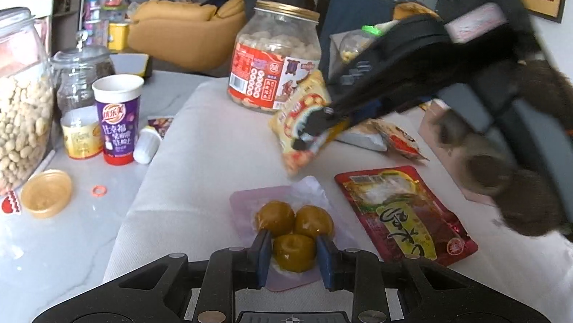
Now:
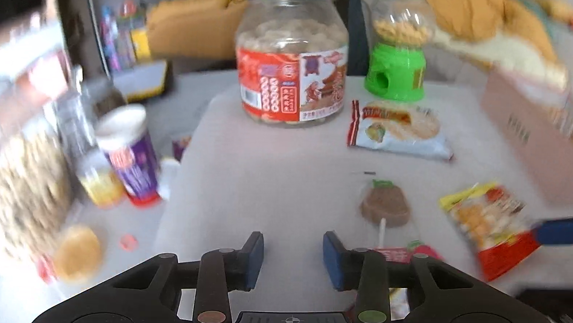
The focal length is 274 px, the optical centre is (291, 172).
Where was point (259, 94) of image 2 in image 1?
[246, 81]
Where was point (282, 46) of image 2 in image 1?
[273, 49]
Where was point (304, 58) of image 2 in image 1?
[288, 61]
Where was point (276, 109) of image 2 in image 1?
[257, 95]
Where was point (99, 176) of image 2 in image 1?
[83, 128]
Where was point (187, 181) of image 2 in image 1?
[182, 128]
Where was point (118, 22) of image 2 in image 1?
[101, 10]
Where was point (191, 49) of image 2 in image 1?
[165, 52]
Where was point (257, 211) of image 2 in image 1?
[238, 153]
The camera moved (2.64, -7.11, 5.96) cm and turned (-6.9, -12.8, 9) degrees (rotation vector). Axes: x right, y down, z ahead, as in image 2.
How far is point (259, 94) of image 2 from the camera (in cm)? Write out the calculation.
Match in image 1: (246, 81)
Lens distortion: small
With the camera's turn undone = (246, 81) rotated by (6.9, 12.8, -9) degrees = (290, 48)
Disparity in y = 48 - 94 = -46 px
Pixels from centre = 48 - 172 = -124 px
Depth = (focal length * move down - pixels from centre * move ahead) / disparity = (274 * (-7.11) - (-124) * 5.96) / (-46) = (-1948.14 - (-739.04)) / (-46) = -1209.1 / (-46) = 26.3 cm
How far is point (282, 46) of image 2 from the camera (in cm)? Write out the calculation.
Match in image 1: (273, 49)
Lens distortion: too large to triangulate
Depth by eye ≈ 22.3 cm
